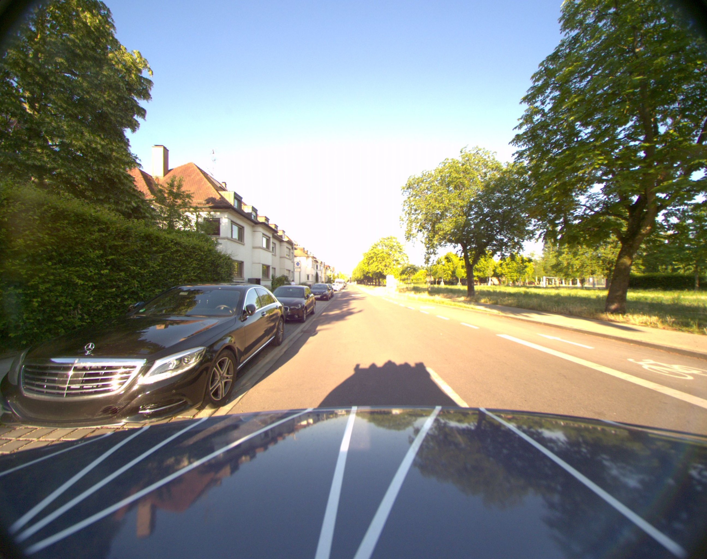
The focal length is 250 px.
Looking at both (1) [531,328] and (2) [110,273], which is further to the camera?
(1) [531,328]

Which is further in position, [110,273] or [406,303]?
[406,303]

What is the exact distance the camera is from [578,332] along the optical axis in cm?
693

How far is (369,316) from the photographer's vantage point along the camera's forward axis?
1179cm

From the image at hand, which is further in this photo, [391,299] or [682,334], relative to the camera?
[391,299]

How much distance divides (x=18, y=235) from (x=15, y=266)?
1.78 feet

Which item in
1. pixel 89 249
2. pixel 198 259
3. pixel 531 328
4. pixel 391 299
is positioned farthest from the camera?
pixel 391 299

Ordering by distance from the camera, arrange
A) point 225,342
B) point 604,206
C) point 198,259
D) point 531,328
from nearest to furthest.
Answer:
1. point 225,342
2. point 531,328
3. point 198,259
4. point 604,206

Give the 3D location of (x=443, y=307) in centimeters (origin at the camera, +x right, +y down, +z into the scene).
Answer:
(523, 149, 1460)

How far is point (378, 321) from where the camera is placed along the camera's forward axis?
10400mm

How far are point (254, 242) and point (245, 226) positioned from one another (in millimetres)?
2058

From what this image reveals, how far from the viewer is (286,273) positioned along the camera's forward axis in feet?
108

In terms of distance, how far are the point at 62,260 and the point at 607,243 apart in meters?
17.6

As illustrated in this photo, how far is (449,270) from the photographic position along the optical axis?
78.7m

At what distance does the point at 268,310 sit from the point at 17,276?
418cm

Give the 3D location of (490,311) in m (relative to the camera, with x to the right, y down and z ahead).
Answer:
(6.59, 1.39, 12.05)

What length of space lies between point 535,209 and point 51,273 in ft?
52.2

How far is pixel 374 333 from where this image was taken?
8056mm

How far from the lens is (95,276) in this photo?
5.67m

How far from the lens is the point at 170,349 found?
9.30 ft

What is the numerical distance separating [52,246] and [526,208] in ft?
60.4

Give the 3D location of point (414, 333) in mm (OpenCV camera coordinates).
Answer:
(1898, 1616, 7909)

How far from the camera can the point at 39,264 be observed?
181 inches
